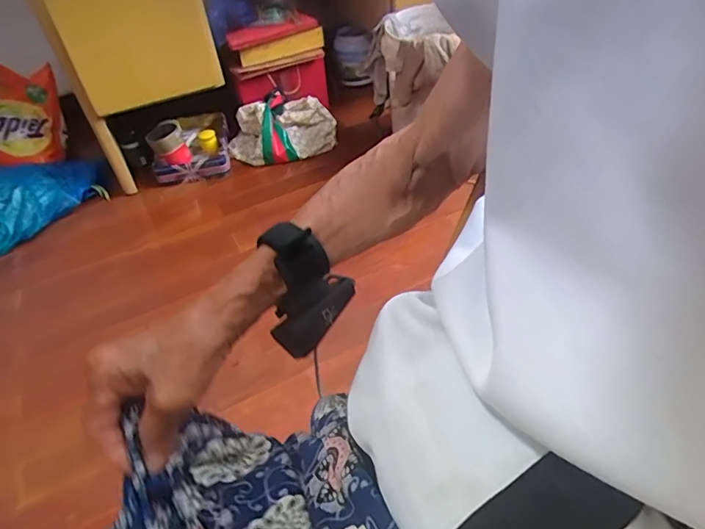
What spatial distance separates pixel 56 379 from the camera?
89.6cm

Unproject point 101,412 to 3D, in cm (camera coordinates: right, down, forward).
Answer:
(-14.5, 8.6, 28.1)

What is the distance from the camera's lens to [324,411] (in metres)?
0.285

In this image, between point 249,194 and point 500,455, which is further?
point 249,194

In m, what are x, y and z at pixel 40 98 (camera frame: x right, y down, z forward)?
(-0.897, -0.476, 1.396)

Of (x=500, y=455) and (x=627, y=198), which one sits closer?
(x=627, y=198)

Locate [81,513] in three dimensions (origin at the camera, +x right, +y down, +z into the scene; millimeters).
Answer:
(-390, 358, 697)

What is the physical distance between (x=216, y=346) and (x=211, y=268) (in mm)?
812

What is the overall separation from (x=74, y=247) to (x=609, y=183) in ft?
4.124

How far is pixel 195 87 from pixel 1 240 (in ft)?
1.956

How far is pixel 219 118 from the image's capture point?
4.825 feet

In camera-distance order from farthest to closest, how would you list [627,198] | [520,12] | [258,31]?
1. [258,31]
2. [520,12]
3. [627,198]

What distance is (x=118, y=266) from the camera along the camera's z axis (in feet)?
3.483

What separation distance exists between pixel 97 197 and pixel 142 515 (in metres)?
1.248

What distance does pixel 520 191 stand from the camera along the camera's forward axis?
0.194 m

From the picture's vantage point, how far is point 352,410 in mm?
250

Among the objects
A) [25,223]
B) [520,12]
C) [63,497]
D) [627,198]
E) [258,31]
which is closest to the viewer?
[627,198]

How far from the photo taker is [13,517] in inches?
27.52

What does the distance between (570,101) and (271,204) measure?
1058 mm

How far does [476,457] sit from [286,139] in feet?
4.026

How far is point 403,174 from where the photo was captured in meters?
0.349

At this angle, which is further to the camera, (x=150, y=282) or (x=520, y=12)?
(x=150, y=282)

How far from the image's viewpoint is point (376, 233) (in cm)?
36.1
